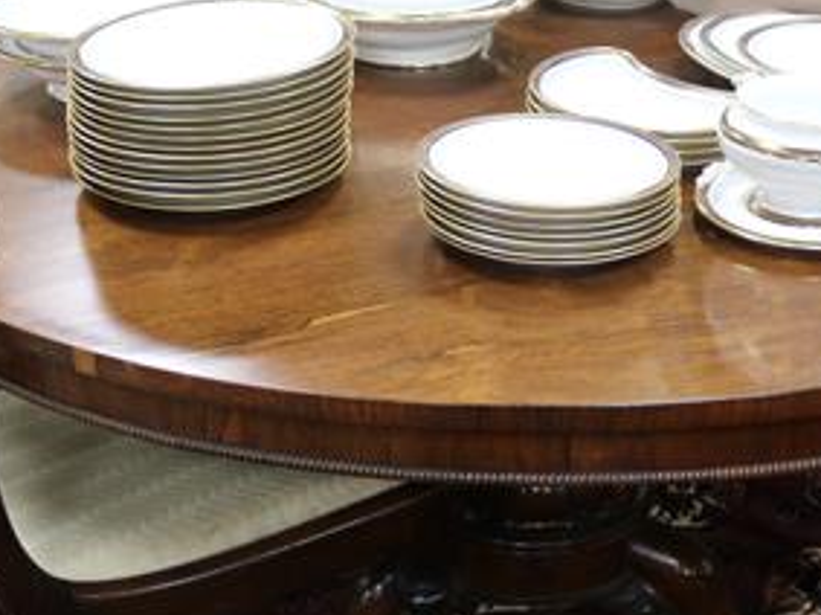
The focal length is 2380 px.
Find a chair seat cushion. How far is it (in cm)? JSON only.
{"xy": [114, 497], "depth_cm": 227.7}
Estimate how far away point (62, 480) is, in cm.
229.6
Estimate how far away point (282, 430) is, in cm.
192.6
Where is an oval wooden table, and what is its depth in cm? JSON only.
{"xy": [616, 346], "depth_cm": 195.3}
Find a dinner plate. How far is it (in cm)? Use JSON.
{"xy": [216, 100], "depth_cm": 204.5}
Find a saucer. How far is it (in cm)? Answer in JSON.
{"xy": [781, 233], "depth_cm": 209.4}
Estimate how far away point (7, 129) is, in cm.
232.1
